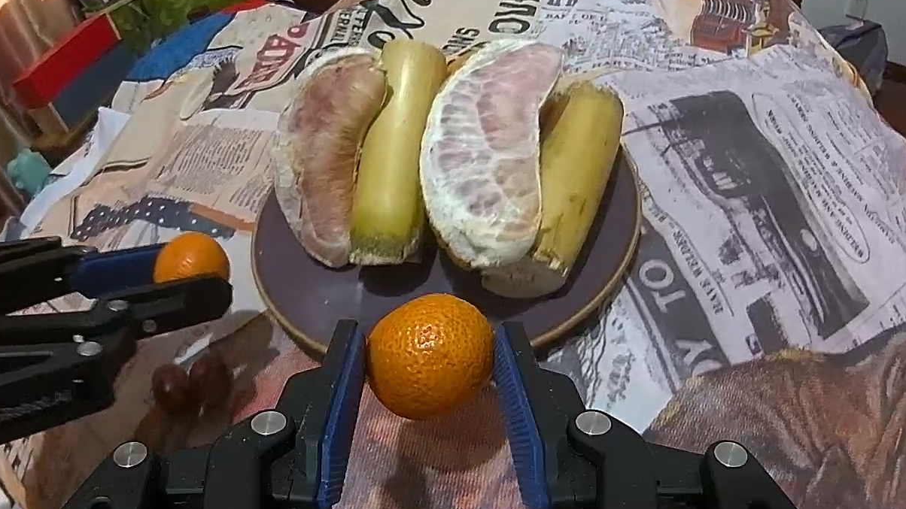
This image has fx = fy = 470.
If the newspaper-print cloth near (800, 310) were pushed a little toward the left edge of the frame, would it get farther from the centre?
no
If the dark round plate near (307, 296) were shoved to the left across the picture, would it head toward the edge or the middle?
the edge
